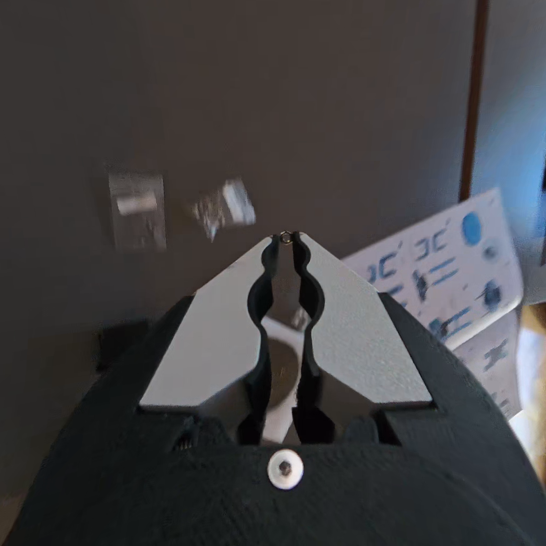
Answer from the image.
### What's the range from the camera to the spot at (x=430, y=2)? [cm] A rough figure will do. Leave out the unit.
31

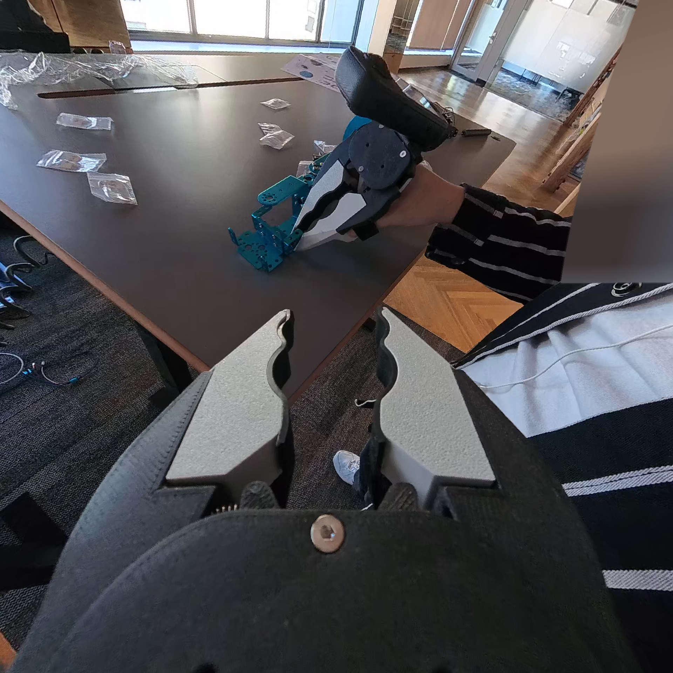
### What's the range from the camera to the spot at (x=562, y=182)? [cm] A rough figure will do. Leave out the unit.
409

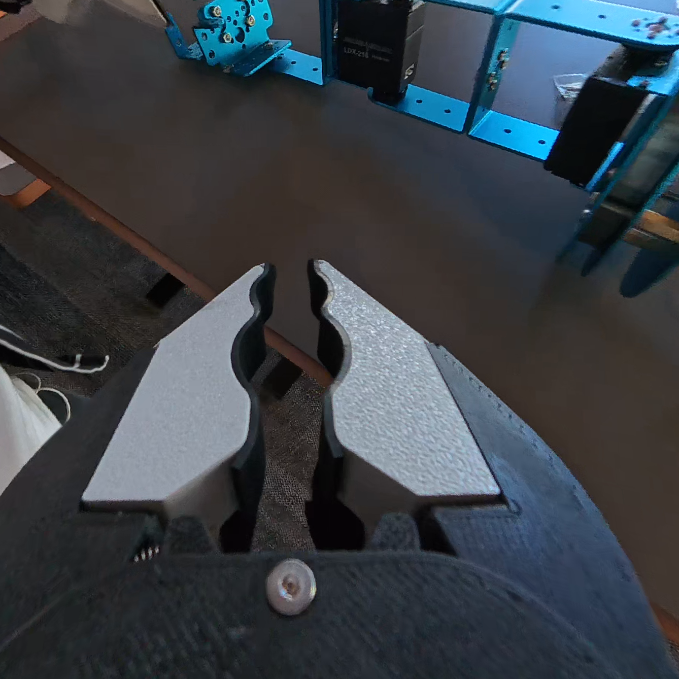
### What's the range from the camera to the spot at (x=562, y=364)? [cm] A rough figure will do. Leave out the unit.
19

